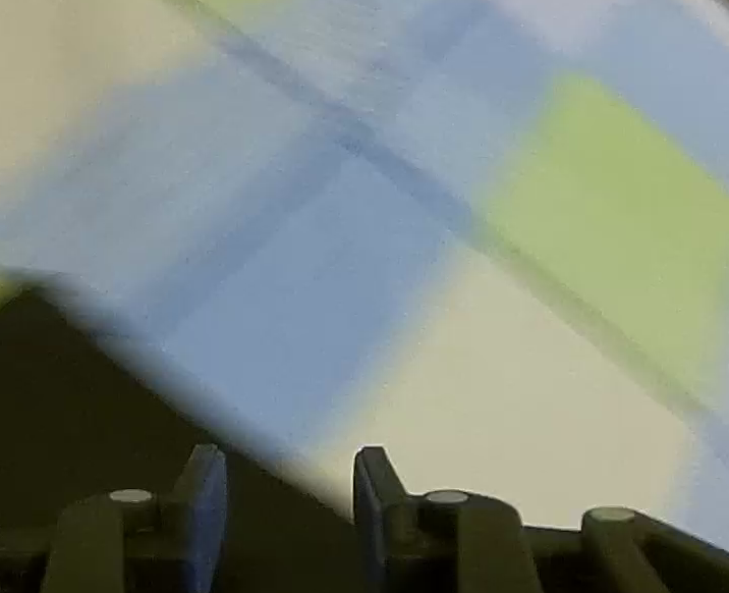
the point at (19, 335) camera distance: 23 cm
nearest to cam (the point at (410, 269)|the point at (335, 454)): the point at (335, 454)
further back: the point at (203, 430) or the point at (317, 257): the point at (317, 257)
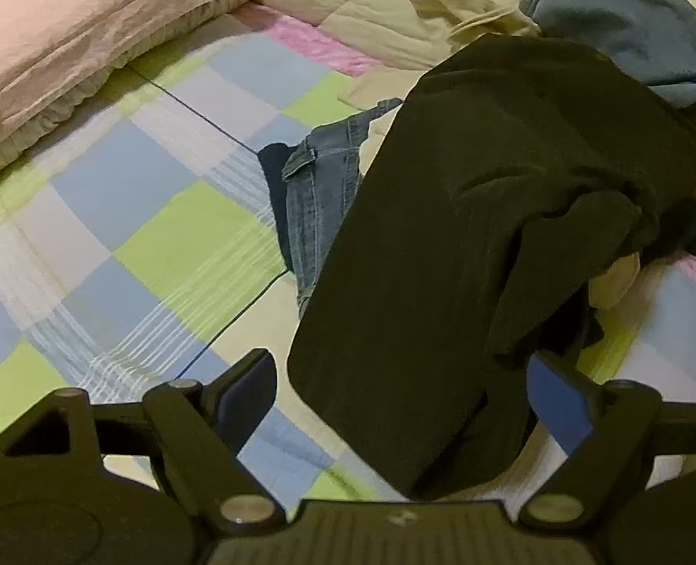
the point at (90, 257) camera distance: 56 cm
